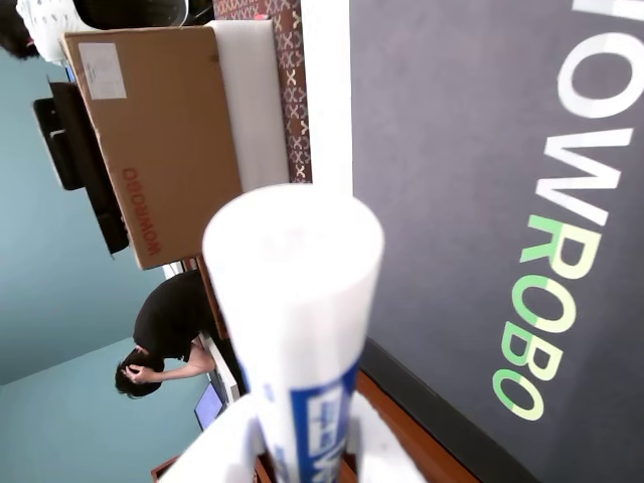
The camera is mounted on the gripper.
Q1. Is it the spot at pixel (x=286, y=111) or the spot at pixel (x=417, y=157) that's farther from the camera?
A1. The spot at pixel (x=286, y=111), I'd say.

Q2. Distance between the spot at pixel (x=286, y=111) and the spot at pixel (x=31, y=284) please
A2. Looks like 2.87m.

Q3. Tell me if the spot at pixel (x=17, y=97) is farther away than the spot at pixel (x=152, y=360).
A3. yes

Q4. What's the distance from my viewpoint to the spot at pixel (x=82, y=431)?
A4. It's about 2.30m away.

